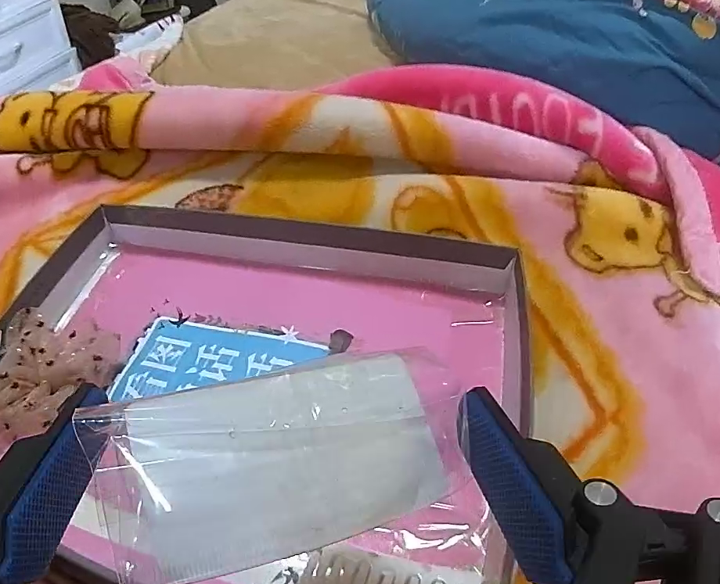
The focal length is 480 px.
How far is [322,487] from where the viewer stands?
0.314 feet

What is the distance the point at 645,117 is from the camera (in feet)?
1.201

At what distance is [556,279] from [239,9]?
3.274 feet

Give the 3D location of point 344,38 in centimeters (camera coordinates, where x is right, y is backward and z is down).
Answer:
(-1.4, -74.0, -43.1)

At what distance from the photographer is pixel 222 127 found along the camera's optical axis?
383 mm

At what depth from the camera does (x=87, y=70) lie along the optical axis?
20.69 inches

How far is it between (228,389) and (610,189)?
359 mm

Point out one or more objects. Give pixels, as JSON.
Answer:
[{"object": "pink bear-print blanket", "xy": [719, 377]}, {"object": "clear plastic bag", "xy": [281, 455]}]

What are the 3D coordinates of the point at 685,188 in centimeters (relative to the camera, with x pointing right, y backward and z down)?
(26.8, -31.8, -7.6)

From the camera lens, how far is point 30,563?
0.058 meters

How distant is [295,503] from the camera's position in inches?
3.66

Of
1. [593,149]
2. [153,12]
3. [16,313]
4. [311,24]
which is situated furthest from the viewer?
[153,12]

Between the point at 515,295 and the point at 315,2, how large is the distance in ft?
3.162

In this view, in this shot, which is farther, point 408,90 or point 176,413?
point 408,90

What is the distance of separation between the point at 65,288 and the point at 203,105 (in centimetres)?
19.8

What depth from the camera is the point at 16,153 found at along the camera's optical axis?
398 millimetres

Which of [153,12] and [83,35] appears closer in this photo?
[83,35]

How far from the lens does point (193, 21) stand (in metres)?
0.899
